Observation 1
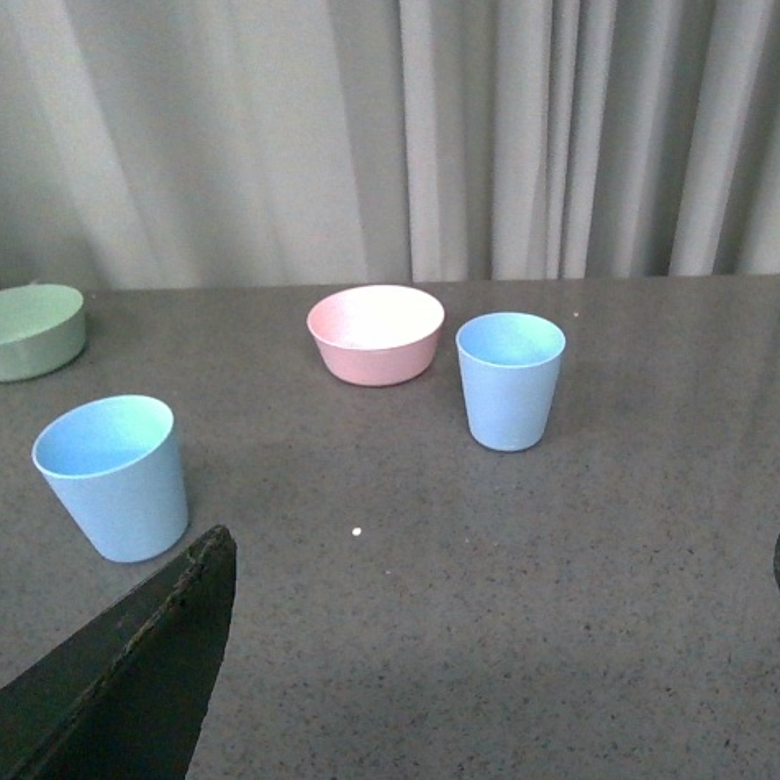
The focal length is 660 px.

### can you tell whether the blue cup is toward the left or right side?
right

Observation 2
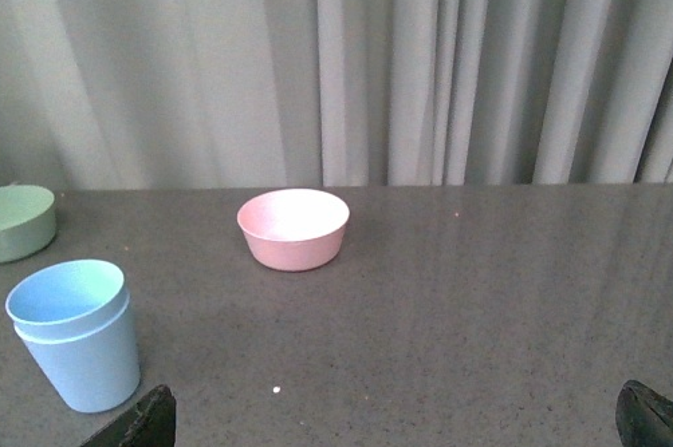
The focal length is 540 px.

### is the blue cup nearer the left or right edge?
left

